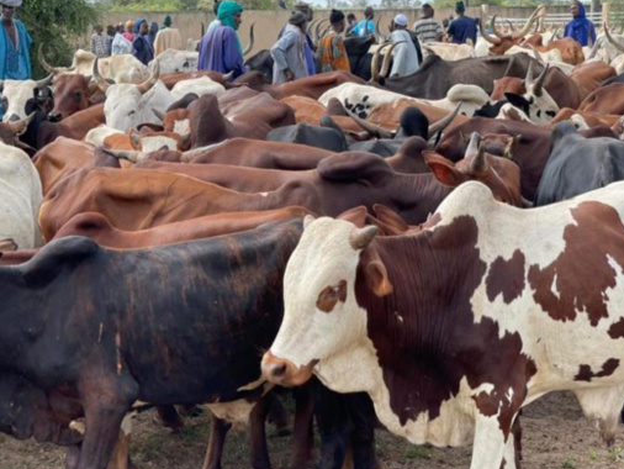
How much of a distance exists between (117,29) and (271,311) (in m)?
19.2

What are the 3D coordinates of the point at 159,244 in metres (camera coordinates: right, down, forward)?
(-0.65, 0.04, 5.32)

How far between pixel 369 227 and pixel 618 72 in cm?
1325

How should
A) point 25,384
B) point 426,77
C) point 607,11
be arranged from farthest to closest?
1. point 607,11
2. point 426,77
3. point 25,384

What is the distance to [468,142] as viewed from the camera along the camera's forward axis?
770cm

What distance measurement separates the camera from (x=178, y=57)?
1769cm

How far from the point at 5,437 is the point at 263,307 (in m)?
2.27

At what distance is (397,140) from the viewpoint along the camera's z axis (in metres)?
8.07

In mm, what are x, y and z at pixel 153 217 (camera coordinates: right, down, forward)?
(-780, -82, 6154)

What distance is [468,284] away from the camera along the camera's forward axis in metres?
4.53

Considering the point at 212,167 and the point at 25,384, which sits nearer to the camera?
the point at 25,384

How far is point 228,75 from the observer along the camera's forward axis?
13.3 meters

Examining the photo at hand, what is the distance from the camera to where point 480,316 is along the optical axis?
4.49 meters

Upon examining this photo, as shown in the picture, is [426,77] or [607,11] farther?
[607,11]

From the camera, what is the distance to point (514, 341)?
449cm

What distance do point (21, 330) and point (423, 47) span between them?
44.7 feet

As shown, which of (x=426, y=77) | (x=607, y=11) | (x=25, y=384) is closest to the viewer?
(x=25, y=384)

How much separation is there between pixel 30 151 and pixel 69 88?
2.90 metres

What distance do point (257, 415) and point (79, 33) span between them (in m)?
13.6

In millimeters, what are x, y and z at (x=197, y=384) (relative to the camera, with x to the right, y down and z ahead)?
(-432, 568, 4734)

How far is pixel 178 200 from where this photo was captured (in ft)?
20.1

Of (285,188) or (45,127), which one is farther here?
(45,127)

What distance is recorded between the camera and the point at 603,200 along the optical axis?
4974mm
